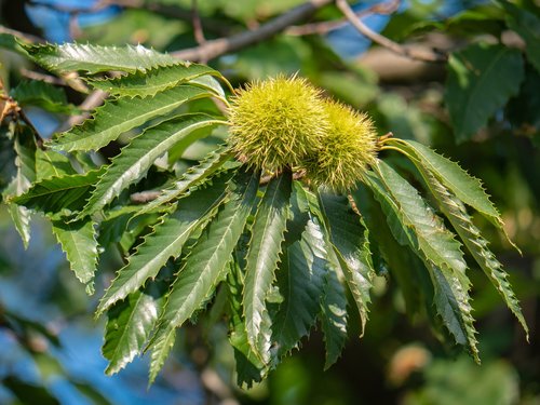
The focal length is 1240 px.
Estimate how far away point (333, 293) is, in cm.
84.8
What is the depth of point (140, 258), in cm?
76.0
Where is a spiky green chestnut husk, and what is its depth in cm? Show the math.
Pixel: (277, 122)
Edge pixels: (231, 145), (322, 100)
Size in pixels = √((322 - 231)² + (145 - 100)²) = 102 px
Actual size ≈ 6.3 cm
Depth = focal length · actual size / size in pixels = 1240 · 6.3 / 102 = 76.6 cm
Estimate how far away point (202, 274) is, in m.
0.753
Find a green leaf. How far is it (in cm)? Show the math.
Pixel: (204, 267)
Edge pixels: (150, 381), (254, 174)
Size in pixels = √((254 - 150)² + (381 - 174)²) = 232 px
Actual size ≈ 14.2 cm
Depth = focal length · actual size / size in pixels = 1240 · 14.2 / 232 = 75.9 cm
